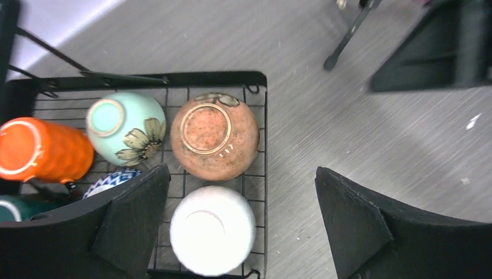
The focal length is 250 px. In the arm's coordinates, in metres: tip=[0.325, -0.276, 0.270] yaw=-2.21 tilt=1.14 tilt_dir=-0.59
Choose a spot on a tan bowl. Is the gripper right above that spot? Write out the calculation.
Tan bowl: pixel (214, 128)
Where the gripper would land: (259, 193)
Error right in the picture ~ -0.052 m
Error up in the picture ~ 0.077 m
Picture right, in the arm's axes = (cos(yaw), sin(yaw)) = (cos(-2.21), sin(-2.21)) = (-0.597, -0.803)
Picture up, in the arm's axes = (-sin(yaw), cos(yaw)) = (0.803, -0.597)
Move = error right * picture right + error up * picture up = -0.052 * (-0.597, -0.803) + 0.077 * (0.803, -0.597) = (0.093, -0.004) m
Target = tip + move = (0.325, -0.276) + (0.093, -0.004) = (0.418, -0.280) m
Length of the move = sqrt(0.093**2 + (-0.004)**2) = 0.093 m
Lined up (within 0.02 m)? 0.093 >= 0.02, so no
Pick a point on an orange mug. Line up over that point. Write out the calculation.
Orange mug: pixel (46, 150)
Where the gripper would land: (259, 193)
Error right in the picture ~ -0.272 m
Error up in the picture ~ 0.051 m
Picture right, in the arm's axes = (cos(yaw), sin(yaw)) = (cos(-2.21), sin(-2.21)) = (-0.597, -0.803)
Picture up, in the arm's axes = (-sin(yaw), cos(yaw)) = (0.803, -0.597)
Move = error right * picture right + error up * picture up = -0.272 * (-0.597, -0.803) + 0.051 * (0.803, -0.597) = (0.203, 0.188) m
Target = tip + move = (0.325, -0.276) + (0.203, 0.188) = (0.528, -0.088) m
Length of the move = sqrt(0.203**2 + 0.188**2) = 0.277 m
Lined up to begin with (within 0.02 m)? 0.277 >= 0.02, so no
